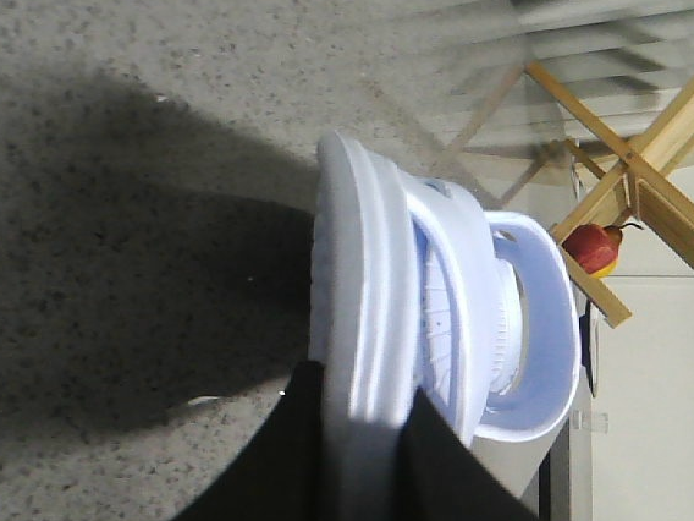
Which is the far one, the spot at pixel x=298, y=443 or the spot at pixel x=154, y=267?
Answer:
The spot at pixel x=154, y=267
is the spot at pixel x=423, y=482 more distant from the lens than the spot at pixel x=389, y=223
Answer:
No
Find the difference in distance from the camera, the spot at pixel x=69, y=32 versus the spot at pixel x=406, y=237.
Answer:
Around 0.050m
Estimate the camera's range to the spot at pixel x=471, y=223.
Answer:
Around 0.163m
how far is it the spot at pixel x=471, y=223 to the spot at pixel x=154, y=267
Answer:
Around 0.100m
